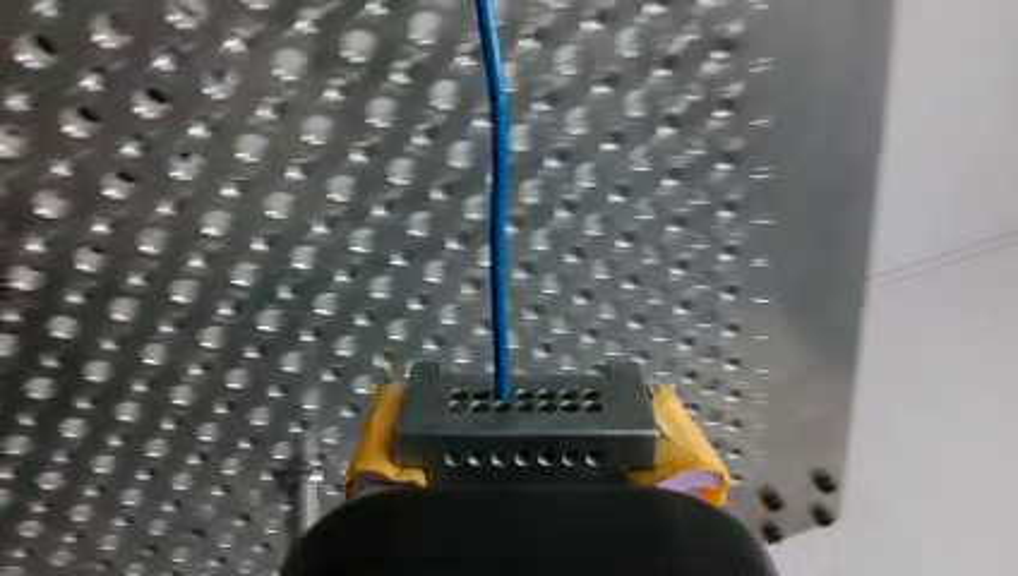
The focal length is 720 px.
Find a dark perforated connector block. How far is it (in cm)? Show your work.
Pixel: (570, 435)
Edge pixels: (399, 423), (654, 426)
Span in pixels = sqrt((654 - 399)^2 + (426 - 423)^2) = 255 px
Actual span: about 4.0 cm
Depth = focal length * actual span / span in pixels = 720 * 4.0 / 255 = 11.3 cm
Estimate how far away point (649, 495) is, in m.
0.085
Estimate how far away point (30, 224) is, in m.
0.214
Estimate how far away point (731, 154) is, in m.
0.256
